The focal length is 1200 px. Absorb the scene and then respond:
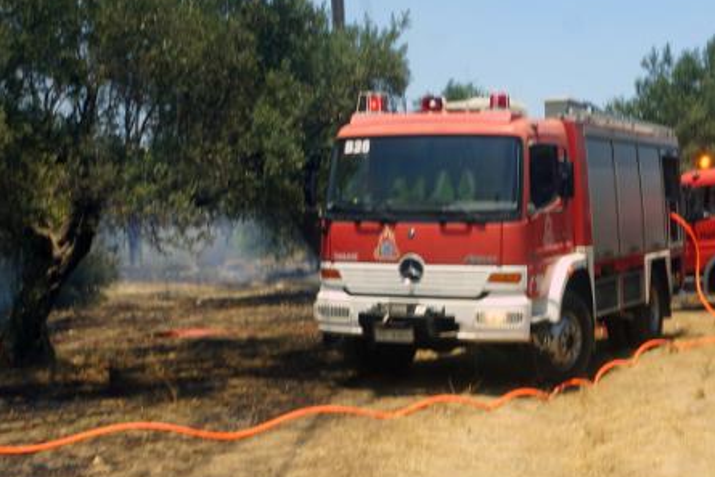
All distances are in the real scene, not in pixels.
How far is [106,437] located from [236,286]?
35.1 metres

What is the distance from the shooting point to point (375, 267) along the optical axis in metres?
12.8

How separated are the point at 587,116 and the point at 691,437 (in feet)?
17.8

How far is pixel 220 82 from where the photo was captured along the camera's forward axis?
1540cm

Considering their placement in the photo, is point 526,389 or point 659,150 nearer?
point 526,389

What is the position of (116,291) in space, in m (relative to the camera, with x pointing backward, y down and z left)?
(-42.94, 1.81, 8.15)

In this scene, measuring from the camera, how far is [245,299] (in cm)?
3485

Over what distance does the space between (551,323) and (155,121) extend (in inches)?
225

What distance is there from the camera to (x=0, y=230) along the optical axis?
1553 centimetres

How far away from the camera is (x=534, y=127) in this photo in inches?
498

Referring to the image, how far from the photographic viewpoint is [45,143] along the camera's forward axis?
48.0 ft

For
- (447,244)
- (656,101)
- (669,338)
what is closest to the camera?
(447,244)

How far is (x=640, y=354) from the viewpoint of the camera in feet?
51.7

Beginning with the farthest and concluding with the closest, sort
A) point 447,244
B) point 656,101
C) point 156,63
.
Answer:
point 656,101 → point 156,63 → point 447,244

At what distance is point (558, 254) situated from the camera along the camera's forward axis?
12985mm

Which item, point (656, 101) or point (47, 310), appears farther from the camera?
point (656, 101)

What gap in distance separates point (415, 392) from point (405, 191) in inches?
89.5

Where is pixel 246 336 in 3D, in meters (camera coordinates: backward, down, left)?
(-21.74, 1.73, 1.91)

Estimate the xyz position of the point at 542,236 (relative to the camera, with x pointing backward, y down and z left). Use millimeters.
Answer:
(-12538, -16, -1950)

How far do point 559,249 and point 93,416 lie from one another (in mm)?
5076

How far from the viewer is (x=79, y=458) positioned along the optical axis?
392 inches

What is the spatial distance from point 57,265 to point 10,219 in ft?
4.40

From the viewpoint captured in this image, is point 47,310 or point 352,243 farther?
point 47,310
